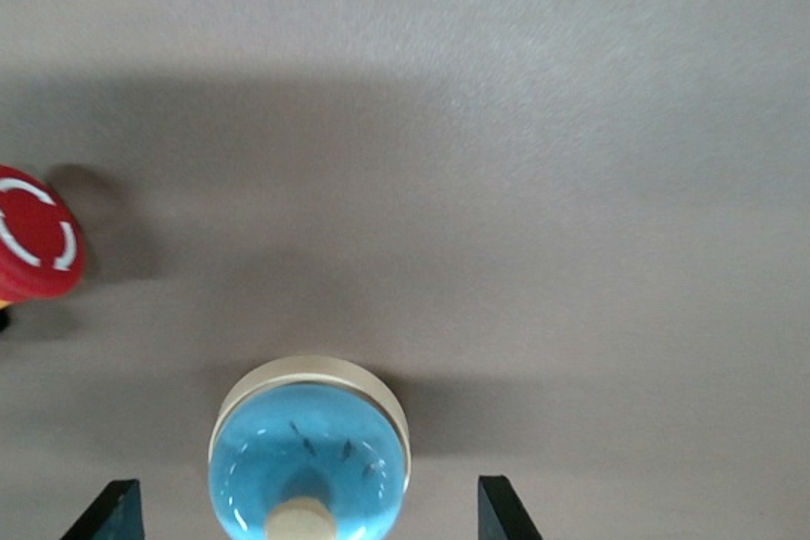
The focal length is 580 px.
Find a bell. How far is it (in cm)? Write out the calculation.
Position in the image: (310, 467)
Endpoints: (207, 464), (410, 464)
Size in the image = 410 - 207 = 203 px
Physical size ≈ 5.8 cm
Depth = focal length × physical size / size in the image = 580 × 5.8 / 203 = 16.6 cm
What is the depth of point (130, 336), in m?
0.181
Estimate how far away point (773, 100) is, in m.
0.156
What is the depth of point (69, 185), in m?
0.166
